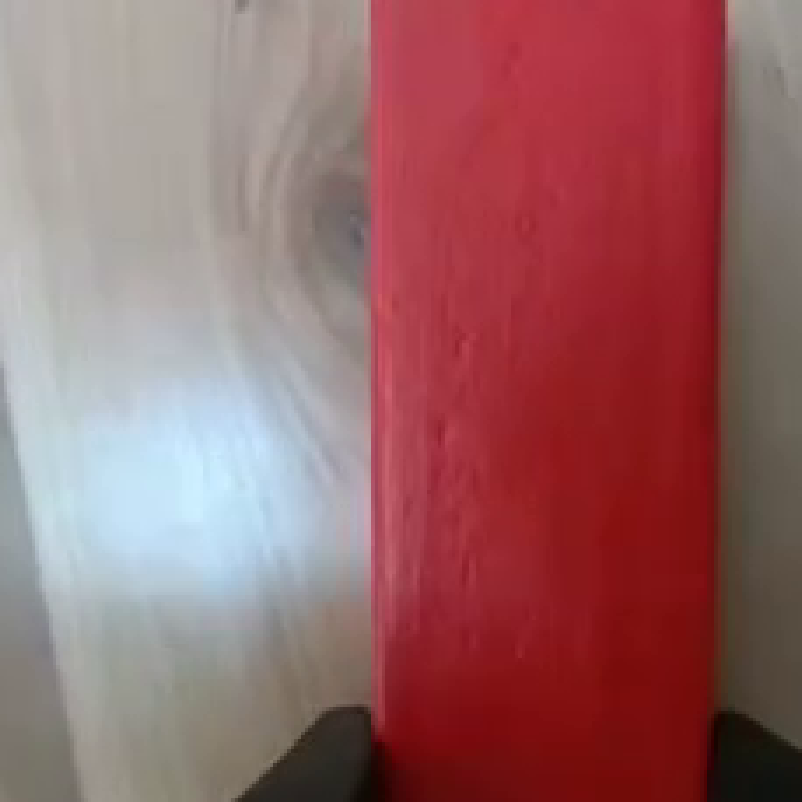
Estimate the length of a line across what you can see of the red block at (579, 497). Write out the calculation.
Real size ≈ 2.8 cm
Opposite edges: (372, 497), (719, 497)
Apparent size = 719 − 372 = 347 px
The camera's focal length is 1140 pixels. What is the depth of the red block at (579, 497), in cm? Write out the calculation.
Depth = focal length × real size / apparent size = 1140 × 2.8 / 347 = 9.2 cm
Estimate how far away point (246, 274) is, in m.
0.105
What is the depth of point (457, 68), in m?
0.088
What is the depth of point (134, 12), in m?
0.103
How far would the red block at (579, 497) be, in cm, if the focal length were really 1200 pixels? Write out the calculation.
Depth = focal length × real size / apparent size = 1200 × 2.8 / 347 = 9.7 cm
